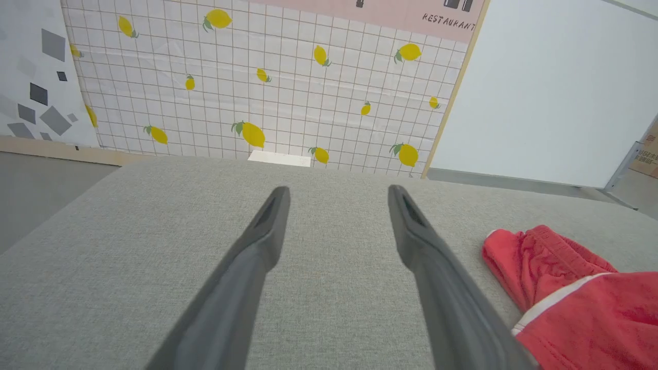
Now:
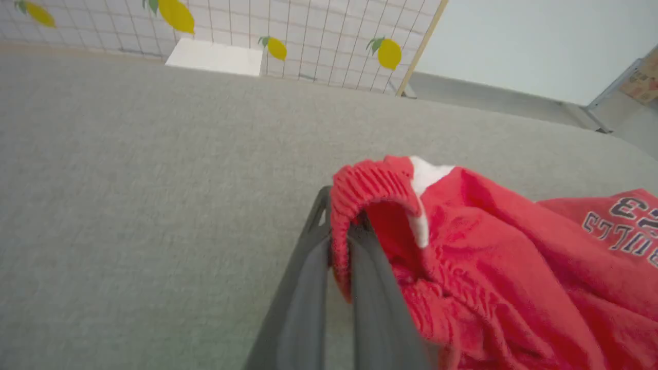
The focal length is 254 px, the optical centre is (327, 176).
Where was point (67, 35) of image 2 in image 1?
[173, 149]
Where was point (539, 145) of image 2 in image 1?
[528, 204]
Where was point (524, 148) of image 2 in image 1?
[515, 206]
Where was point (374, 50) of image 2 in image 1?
[395, 153]
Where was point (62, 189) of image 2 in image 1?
[242, 216]
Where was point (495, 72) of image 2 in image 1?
[503, 164]
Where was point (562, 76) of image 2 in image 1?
[567, 163]
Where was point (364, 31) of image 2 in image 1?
[387, 140]
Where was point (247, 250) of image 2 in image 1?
[340, 246]
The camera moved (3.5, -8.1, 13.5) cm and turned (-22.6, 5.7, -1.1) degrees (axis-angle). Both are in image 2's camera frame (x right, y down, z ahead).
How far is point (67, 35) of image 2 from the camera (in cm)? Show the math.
Same point in image 1: (173, 149)
Lens distortion: too large to triangulate
Depth: about 62.8 cm
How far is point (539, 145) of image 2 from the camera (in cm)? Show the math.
Same point in image 1: (528, 204)
Lens distortion: too large to triangulate
Depth: about 32.0 cm
